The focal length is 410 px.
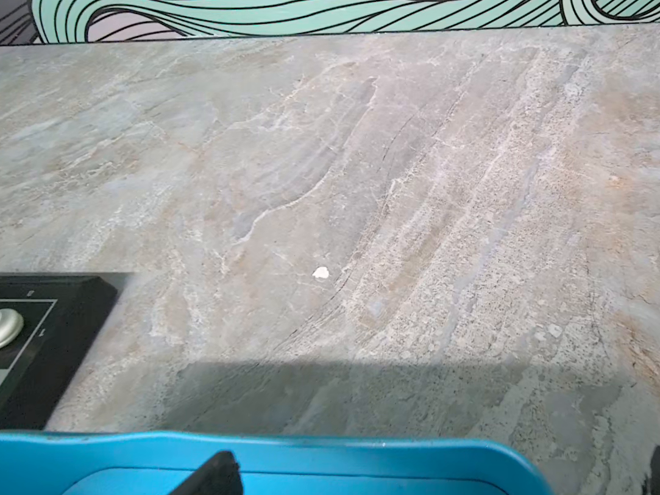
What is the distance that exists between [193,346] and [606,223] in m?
0.222

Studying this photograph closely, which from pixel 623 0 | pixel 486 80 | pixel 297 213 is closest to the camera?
pixel 297 213

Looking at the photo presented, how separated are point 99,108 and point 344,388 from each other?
32.1 centimetres

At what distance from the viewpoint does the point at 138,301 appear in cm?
25.2

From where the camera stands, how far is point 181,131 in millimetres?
346

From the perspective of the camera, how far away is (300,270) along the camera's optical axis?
0.236 m

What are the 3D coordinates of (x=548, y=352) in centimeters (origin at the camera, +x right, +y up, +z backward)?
(9.8, -4.5, -16.9)

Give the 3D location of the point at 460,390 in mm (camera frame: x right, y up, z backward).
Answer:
(57, -58, -172)

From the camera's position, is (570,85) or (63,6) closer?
(570,85)

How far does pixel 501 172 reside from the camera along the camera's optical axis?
24.0cm

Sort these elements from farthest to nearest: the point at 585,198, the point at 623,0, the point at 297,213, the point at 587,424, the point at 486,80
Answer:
the point at 623,0 → the point at 486,80 → the point at 297,213 → the point at 585,198 → the point at 587,424

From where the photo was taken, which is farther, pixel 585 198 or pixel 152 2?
pixel 152 2

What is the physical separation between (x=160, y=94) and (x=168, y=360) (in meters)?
0.243

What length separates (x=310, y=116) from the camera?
0.323 meters

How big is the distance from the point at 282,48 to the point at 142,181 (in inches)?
6.77

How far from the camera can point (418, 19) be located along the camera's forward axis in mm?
400

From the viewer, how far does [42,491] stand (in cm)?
18.4

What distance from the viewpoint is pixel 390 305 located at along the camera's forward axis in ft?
0.677

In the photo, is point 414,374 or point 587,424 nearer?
point 587,424

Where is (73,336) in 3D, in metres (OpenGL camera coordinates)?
(-0.114, -0.039, -0.235)

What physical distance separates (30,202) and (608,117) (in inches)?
15.33

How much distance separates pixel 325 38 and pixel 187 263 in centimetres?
24.3

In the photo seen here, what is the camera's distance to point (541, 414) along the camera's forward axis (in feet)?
0.508
